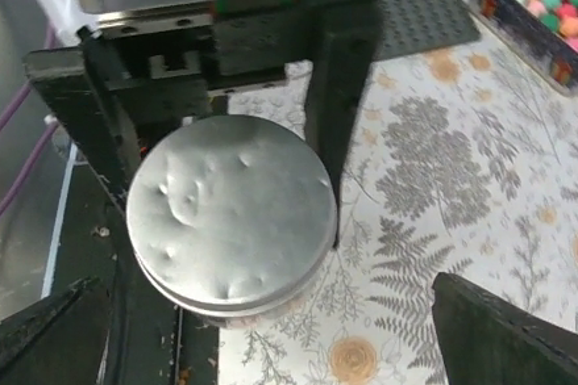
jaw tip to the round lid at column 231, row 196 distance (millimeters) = 84
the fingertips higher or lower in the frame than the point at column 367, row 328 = higher
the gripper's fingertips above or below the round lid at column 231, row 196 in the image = below
